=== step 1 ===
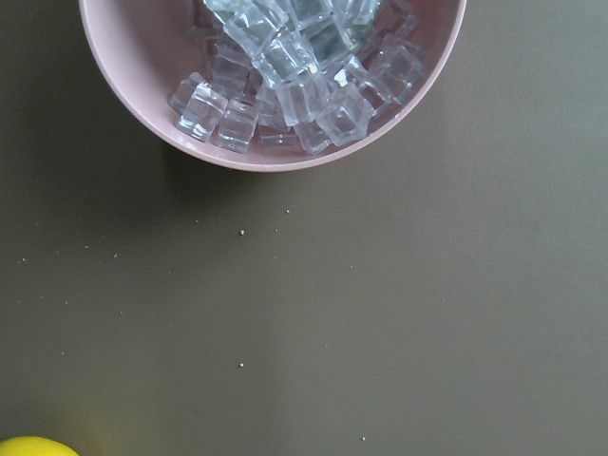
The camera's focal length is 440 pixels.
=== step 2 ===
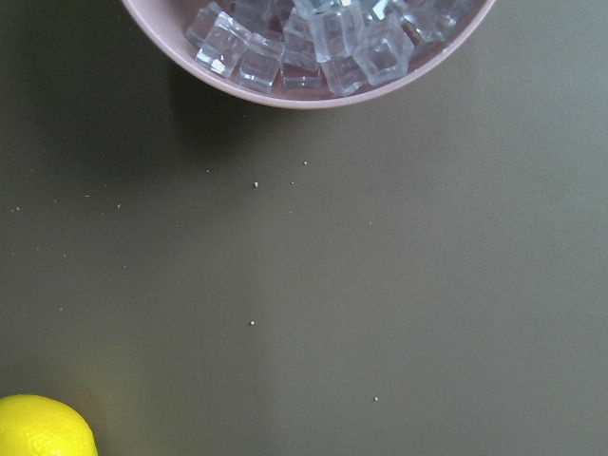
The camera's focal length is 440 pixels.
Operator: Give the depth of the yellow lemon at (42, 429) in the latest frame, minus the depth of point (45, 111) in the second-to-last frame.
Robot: -5.0 cm.
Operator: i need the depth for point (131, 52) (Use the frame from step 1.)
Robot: 25.6 cm.
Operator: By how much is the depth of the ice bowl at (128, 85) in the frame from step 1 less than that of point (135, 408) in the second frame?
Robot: 9.0 cm.
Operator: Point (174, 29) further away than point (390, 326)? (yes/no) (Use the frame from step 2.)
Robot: No.
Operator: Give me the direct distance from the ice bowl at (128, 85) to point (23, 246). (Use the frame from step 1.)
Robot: 18.2 cm.
